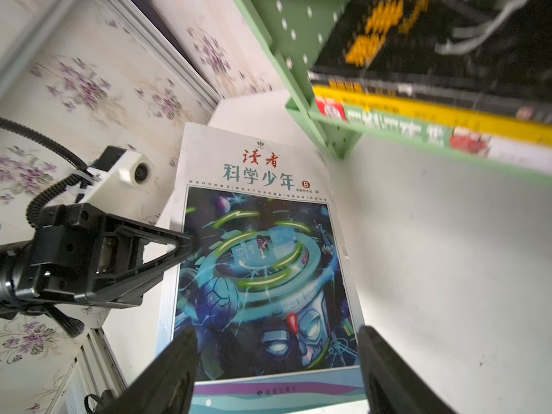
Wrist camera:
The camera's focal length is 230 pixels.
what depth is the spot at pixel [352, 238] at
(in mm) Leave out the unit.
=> 331
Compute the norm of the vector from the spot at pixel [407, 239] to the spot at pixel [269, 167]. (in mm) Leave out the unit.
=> 191
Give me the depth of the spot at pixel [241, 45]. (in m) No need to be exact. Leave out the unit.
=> 0.57
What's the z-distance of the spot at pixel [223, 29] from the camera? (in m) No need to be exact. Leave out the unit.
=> 0.57
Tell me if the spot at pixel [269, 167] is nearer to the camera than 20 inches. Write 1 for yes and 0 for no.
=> 1
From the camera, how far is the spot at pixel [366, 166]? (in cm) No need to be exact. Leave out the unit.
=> 36
